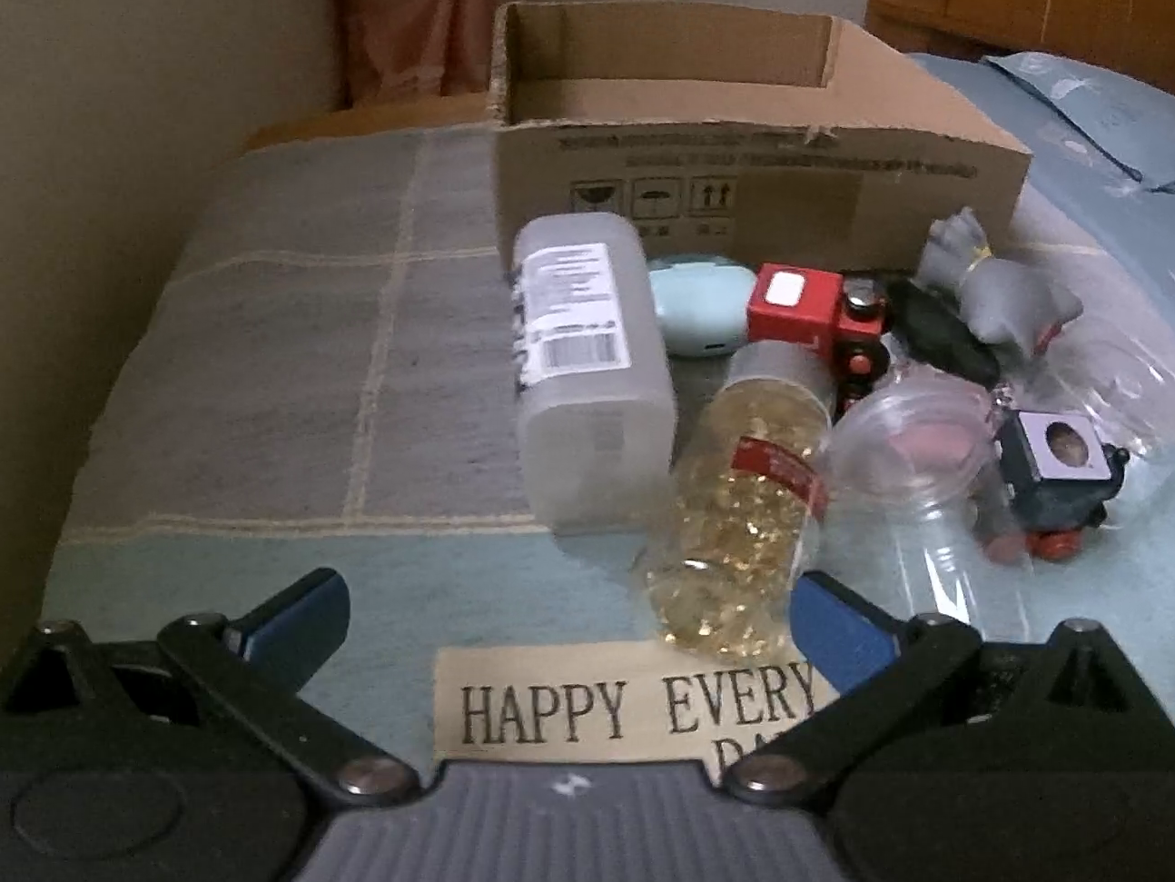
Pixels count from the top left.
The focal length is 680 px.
Compute the real length of the white container at (596, 393). Use m.
0.100

The red label at (767, 459) and the white container at (596, 393): distance? Use m.
0.050

What's the distance from my viewpoint to the white container at (596, 393)? Use m.
0.167

Report the depth value at the red label at (767, 459). Use m.
0.176

Estimate the white container at (596, 393)'s real width, not how big it looks in the image. Use m.
0.039

